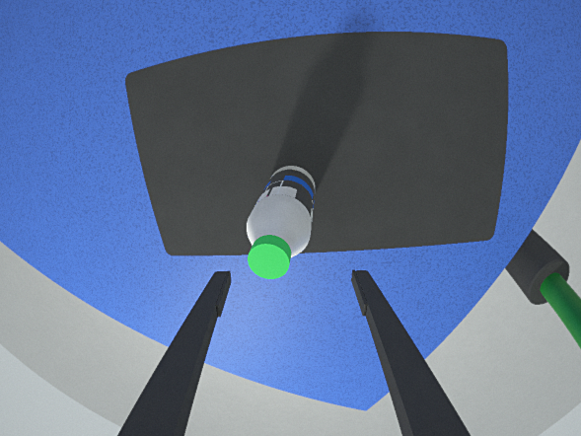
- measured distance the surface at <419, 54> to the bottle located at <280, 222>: 23.1 centimetres
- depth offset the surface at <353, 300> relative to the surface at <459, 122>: 11.9 centimetres
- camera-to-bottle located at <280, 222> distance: 22.9 centimetres
